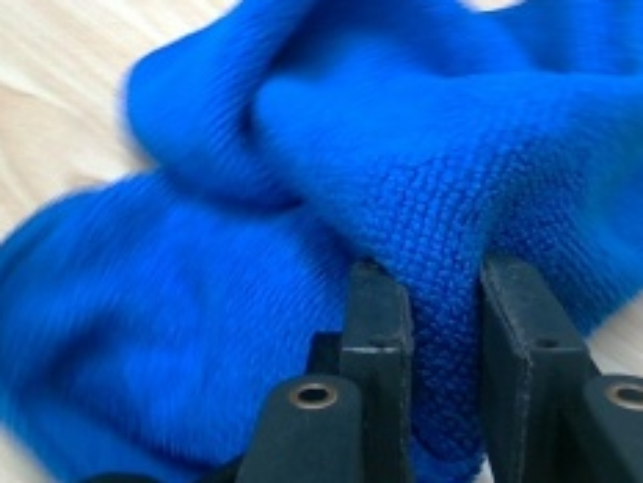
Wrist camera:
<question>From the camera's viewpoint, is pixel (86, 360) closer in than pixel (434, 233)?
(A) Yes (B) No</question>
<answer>B</answer>
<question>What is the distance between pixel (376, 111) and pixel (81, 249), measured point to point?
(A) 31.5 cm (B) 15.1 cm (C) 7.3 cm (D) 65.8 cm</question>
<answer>C</answer>
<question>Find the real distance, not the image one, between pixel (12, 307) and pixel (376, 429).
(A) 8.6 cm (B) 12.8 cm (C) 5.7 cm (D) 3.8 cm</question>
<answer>A</answer>
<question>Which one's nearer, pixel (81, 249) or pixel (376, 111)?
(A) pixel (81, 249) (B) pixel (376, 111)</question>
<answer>B</answer>
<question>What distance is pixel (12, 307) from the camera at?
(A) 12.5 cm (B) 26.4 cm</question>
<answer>A</answer>
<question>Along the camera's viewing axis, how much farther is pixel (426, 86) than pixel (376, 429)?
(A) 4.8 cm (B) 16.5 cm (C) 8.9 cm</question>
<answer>A</answer>
